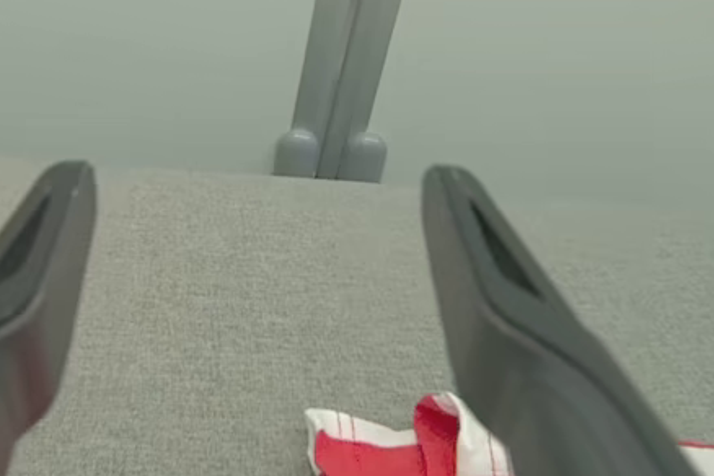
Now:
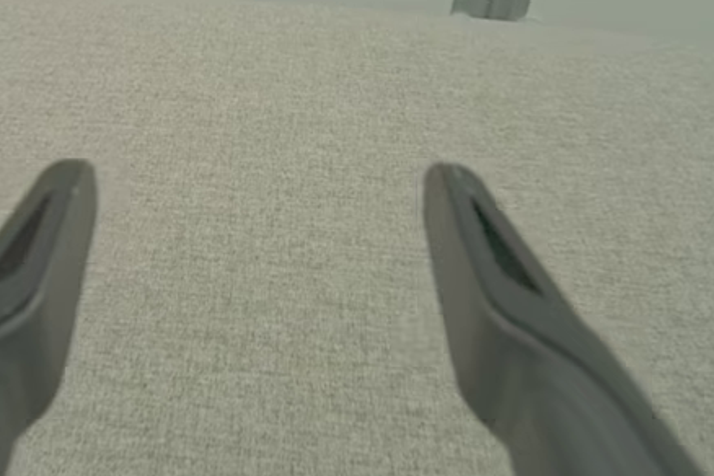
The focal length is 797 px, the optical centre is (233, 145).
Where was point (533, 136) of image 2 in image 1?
[365, 396]
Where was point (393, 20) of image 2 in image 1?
[215, 211]
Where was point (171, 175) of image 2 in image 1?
out of view
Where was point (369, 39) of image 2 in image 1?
[186, 245]
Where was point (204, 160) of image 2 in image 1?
out of view
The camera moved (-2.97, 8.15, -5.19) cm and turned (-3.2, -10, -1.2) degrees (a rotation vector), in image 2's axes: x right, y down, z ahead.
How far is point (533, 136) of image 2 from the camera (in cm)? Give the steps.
Match in image 1: (365, 396)
Lens distortion: small
Corrected for the turn = (365, 396) rotated by (3.2, 10, 1.2) degrees = (505, 362)
Disparity in y = 362 − 136 = 226 px
Pixels from centre = 362 − 145 = 217 px
Depth = (focal length × move down − pixels from centre × move ahead) ÷ disparity = (797 × 8.15 − 217 × (-5.19)) ÷ 226 = (6495.55 − (-1126.23)) ÷ 226 = 7621.78 ÷ 226 = 33.7 cm
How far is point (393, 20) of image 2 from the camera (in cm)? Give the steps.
Match in image 1: (215, 211)
Lens distortion: small
Corrected for the turn = (215, 211) rotated by (3.2, 10, 1.2) degrees = (354, 168)
Disparity in y = 168 − 20 = 148 px
Pixels from centre = 168 − 145 = 23 px
Depth = (focal length × move down − pixels from centre × move ahead) ÷ disparity = (797 × 8.15 − 23 × (-5.19)) ÷ 148 = (6495.55 − (-119.37)) ÷ 148 = 6614.92 ÷ 148 = 44.7 cm
